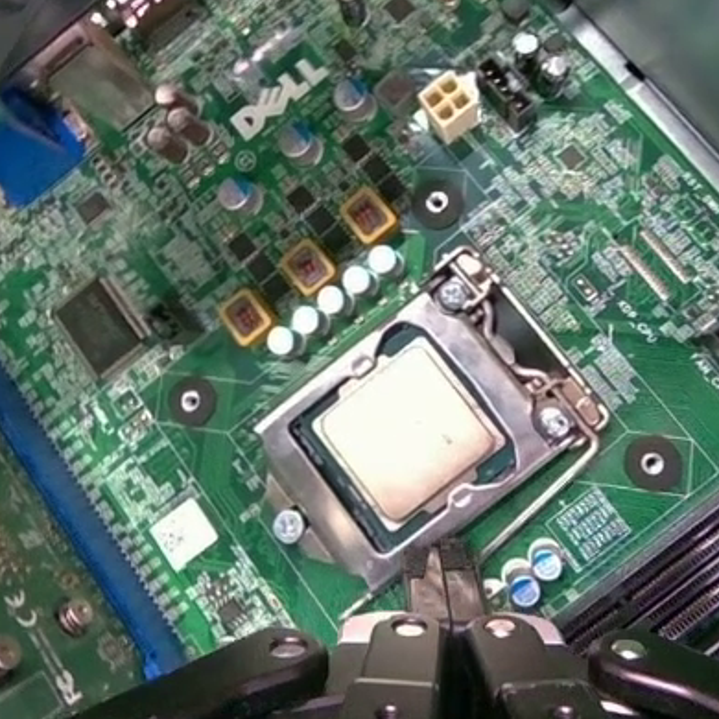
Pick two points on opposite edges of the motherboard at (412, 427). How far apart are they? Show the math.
Actual size ≈ 15.8 cm
Endpoints: (142, 657), (703, 181)
Size in the image = √((703 − 142)² + (657 − 181)²) = 736 px
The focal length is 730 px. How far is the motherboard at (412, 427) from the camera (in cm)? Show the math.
Depth = focal length × actual size ÷ size in the image = 730 × 15.8 ÷ 736 = 15.7 cm
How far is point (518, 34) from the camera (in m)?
0.160
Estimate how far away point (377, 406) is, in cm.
15.8
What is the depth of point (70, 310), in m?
0.175
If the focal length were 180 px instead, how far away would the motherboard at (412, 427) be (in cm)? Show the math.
Depth = focal length × actual size ÷ size in the image = 180 × 15.8 ÷ 736 = 3.9 cm
